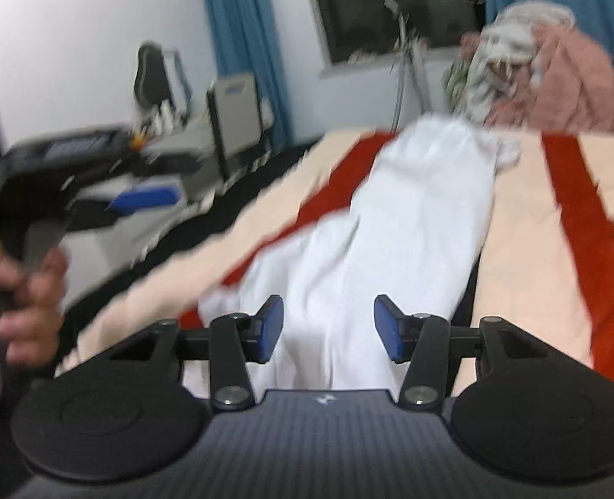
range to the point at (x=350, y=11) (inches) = 60
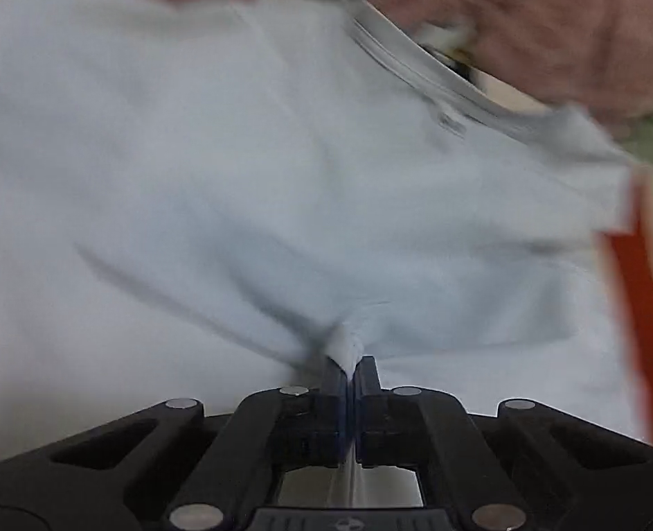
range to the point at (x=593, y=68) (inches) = 32
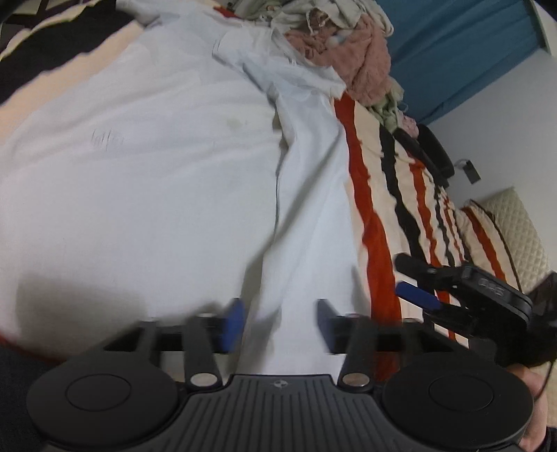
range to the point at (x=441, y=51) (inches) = 48
